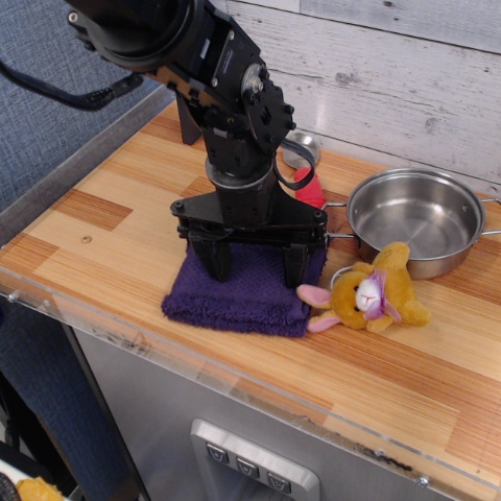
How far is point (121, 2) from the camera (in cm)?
21.3
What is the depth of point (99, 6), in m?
0.221
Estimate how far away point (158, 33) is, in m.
0.234
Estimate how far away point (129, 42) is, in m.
0.234
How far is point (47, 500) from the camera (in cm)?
25.5
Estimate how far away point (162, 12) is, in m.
0.232
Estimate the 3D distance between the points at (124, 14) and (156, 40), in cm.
1.7
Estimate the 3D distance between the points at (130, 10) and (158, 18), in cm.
1.5
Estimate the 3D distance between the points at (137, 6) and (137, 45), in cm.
1.7
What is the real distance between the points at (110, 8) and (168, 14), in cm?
2.1
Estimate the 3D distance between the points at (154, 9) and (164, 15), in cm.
0.4
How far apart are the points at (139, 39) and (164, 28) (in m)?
0.010
